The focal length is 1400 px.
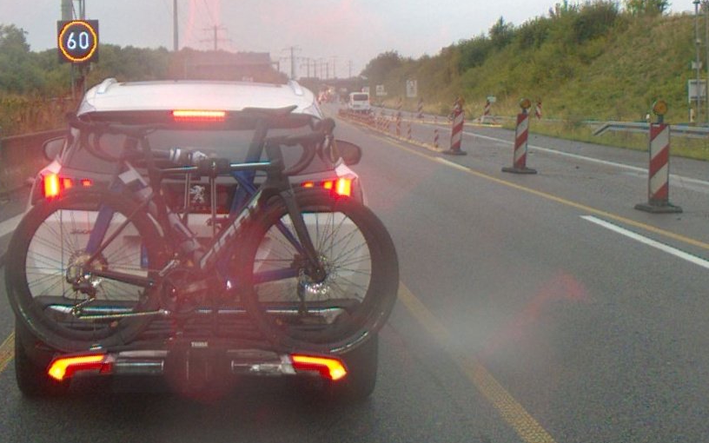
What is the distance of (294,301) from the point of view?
21.4 ft

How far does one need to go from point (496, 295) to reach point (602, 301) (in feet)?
2.59

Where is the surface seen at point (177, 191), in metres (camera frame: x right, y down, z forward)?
(-0.80, -0.13, 6.28)

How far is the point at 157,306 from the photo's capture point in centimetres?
592

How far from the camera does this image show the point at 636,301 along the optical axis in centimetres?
1092

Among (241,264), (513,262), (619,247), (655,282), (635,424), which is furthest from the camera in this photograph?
(619,247)

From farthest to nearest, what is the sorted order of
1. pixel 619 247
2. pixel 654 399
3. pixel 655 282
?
1. pixel 619 247
2. pixel 655 282
3. pixel 654 399

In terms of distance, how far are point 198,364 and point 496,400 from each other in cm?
197

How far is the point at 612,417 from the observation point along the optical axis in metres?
7.06

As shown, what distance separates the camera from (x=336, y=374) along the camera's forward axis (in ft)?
21.5

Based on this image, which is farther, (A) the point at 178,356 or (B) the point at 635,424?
(B) the point at 635,424

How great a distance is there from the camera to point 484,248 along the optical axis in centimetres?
1444

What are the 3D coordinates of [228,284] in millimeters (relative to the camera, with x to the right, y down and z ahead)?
(-524, 249, 5829)

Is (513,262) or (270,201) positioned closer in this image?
(270,201)

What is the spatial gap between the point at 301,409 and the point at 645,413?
6.39ft

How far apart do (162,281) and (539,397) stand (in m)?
2.19

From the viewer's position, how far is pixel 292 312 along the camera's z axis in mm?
6203

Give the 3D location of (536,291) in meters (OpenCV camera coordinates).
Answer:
(1.45, 0.52, 11.44)

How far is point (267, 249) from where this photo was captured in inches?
254

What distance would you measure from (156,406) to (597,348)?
396 centimetres

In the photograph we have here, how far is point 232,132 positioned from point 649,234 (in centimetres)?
1081

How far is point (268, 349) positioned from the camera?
5.78 m

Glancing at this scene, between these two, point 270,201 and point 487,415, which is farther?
point 487,415
